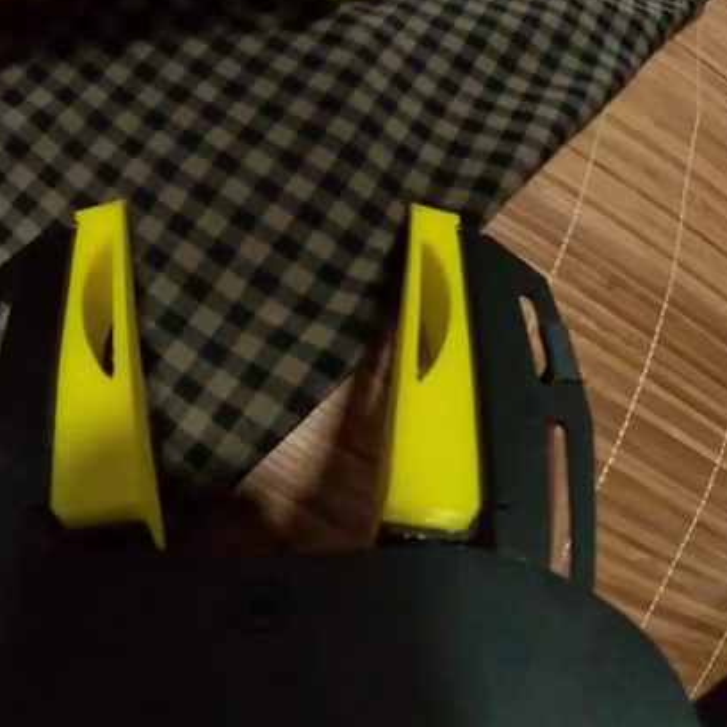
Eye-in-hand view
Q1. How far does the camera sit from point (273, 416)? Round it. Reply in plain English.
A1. The estimated depth of point (273, 416) from the camera is 17 cm.

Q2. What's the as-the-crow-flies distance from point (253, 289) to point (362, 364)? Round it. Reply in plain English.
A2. From point (253, 289) to point (362, 364) it is 5 cm.

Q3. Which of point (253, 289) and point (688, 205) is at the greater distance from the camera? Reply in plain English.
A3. As for point (253, 289) and point (688, 205), the farther away is point (688, 205).

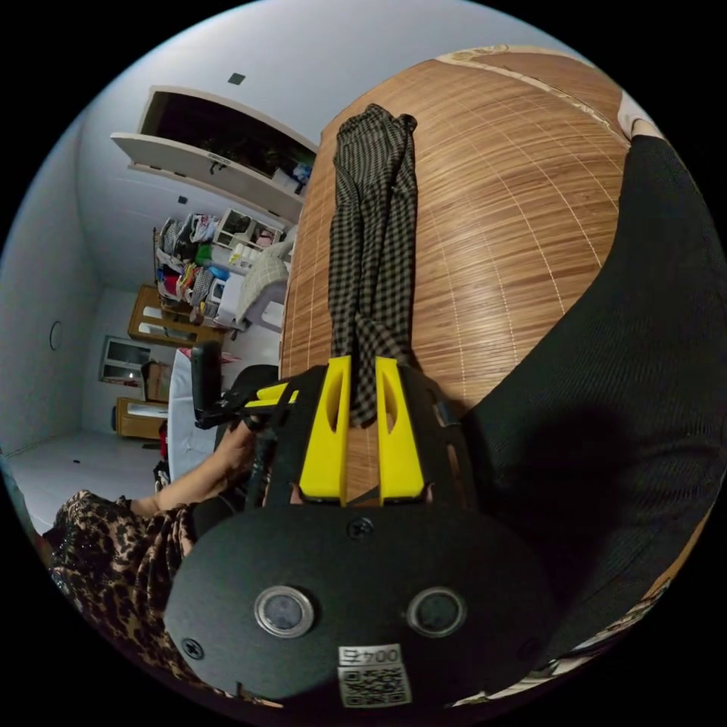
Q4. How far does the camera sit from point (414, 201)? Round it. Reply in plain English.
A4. The estimated depth of point (414, 201) from the camera is 28 cm.

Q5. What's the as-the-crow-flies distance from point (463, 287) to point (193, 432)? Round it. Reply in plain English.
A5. From point (463, 287) to point (193, 432) it is 135 cm.

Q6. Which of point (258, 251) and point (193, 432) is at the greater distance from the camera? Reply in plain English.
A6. As for point (258, 251) and point (193, 432), the farther away is point (258, 251).

